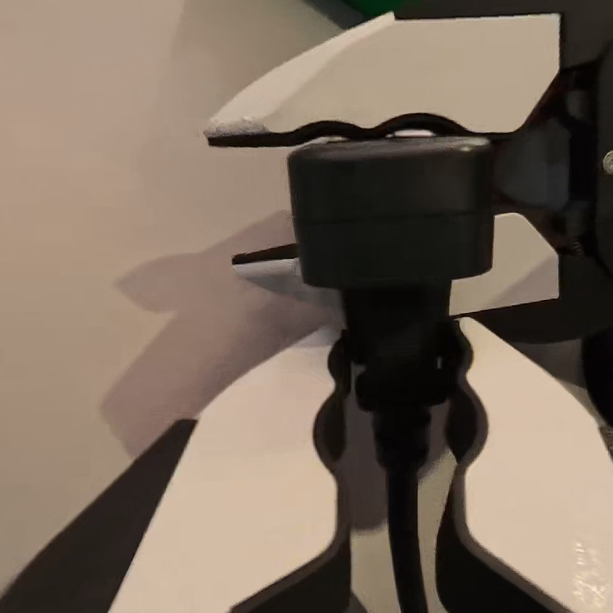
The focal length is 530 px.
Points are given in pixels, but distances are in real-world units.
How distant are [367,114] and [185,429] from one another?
3.49 inches

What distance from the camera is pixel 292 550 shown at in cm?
6.9

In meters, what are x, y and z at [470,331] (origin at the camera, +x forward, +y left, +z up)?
(0.117, -0.038, -0.006)

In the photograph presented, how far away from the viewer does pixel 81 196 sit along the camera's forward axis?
0.23 meters

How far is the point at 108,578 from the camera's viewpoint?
0.227 feet

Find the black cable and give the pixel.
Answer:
(408,575)

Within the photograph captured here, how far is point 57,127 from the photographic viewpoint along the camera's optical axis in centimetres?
23.7

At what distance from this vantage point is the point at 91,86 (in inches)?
9.90

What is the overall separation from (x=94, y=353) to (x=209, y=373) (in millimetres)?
38

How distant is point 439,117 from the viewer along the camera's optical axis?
0.447 ft

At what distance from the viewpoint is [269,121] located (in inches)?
5.52

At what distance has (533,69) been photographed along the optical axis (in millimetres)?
132

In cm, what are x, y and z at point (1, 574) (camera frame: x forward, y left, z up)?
(16.2, 8.4, -7.7)
